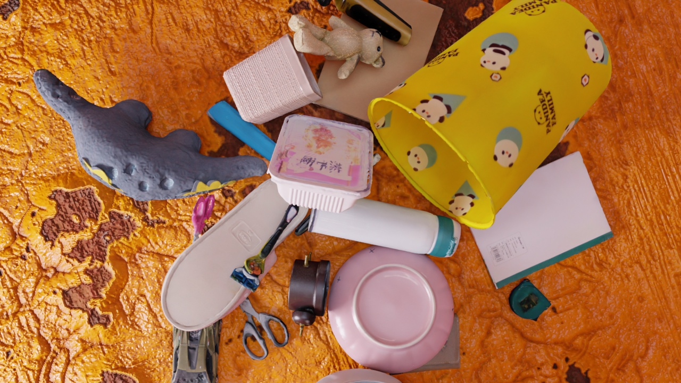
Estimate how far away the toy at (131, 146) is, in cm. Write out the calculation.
Opposite edges: (35, 71), (256, 176)
True size across the line of sight: about 35.5 cm
Apparent size = sqrt((256 - 35)^2 + (176 - 71)^2) = 245 px
Focal length: about 490 px
Depth = focal length * true size / apparent size = 490 * 35.5 / 245 = 71.0 cm
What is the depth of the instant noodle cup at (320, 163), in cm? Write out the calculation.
Opposite edges: (268, 166), (373, 165)
True size across the line of sight: about 15.0 cm
Apparent size = sqrt((373 - 268)^2 + (166 - 165)^2) = 105 px
Depth = focal length * true size / apparent size = 490 * 15.0 / 105 = 70.0 cm
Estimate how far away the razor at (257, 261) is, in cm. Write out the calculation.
Opposite edges: (292, 204), (243, 286)
True size across the line of sight: about 13.7 cm
Apparent size = sqrt((292 - 243)^2 + (286 - 204)^2) = 96 px
Depth = focal length * true size / apparent size = 490 * 13.7 / 96 = 69.9 cm
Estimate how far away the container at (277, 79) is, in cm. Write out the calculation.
Opposite edges: (232, 99), (308, 65)
True size across the line of sight: about 12.2 cm
Apparent size = sqrt((308 - 232)^2 + (99 - 65)^2) = 83 px
Depth = focal length * true size / apparent size = 490 * 12.2 / 83 = 72.0 cm
